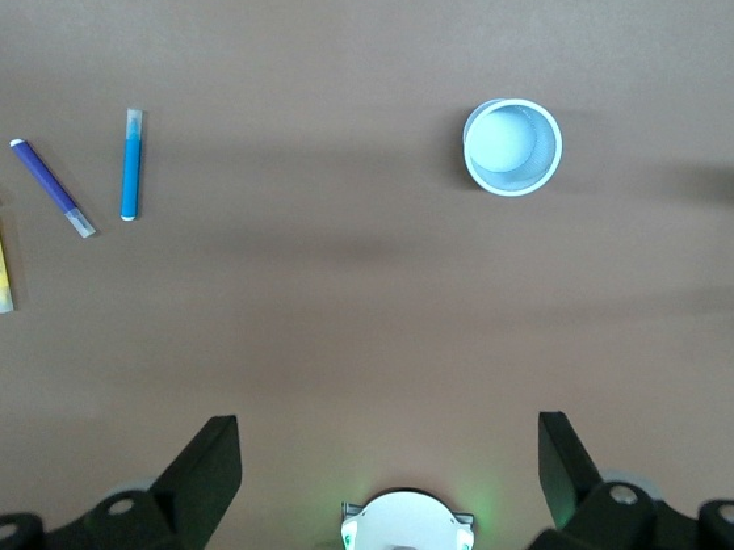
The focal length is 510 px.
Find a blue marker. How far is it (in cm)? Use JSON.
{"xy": [133, 166], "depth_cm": 57.7}
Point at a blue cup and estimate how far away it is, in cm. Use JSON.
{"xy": [512, 145], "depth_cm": 55.5}
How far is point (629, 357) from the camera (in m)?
0.630
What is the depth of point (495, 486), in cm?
70.0
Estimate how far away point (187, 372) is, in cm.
67.1
